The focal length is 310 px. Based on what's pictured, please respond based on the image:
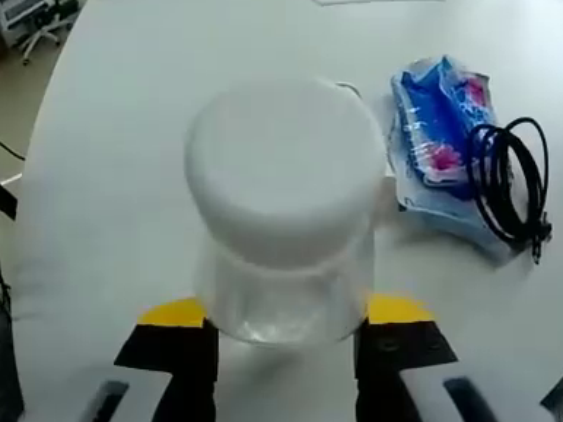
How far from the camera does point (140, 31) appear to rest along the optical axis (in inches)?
15.30

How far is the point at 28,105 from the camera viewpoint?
1504mm

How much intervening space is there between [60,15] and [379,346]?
3.52 m

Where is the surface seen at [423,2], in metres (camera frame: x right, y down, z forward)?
(0.271, -0.381, 0.435)

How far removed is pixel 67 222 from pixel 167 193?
0.341ft

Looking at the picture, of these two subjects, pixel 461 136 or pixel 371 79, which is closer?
pixel 461 136

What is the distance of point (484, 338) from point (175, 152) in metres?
0.30

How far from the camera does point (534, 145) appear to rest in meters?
0.27

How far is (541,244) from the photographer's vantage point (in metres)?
0.21

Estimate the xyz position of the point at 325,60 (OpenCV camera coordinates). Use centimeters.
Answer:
(5.3, -17.6, 33.1)

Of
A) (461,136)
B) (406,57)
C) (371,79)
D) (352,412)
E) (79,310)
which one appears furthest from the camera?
(406,57)

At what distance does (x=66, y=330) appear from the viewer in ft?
0.62

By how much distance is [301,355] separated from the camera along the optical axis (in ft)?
0.62

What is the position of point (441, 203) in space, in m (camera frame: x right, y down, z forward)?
(0.126, -0.002, 0.221)

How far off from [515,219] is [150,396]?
24.6 centimetres

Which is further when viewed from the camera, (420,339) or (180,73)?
(180,73)

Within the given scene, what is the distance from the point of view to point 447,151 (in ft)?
0.76

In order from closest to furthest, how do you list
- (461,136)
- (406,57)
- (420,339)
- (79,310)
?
(420,339)
(79,310)
(461,136)
(406,57)

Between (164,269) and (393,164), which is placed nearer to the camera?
(164,269)

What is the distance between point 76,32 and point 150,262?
0.51 meters

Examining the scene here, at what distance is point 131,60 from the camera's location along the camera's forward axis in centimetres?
34.7

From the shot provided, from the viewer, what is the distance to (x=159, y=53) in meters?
0.35

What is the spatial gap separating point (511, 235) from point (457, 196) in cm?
6.0
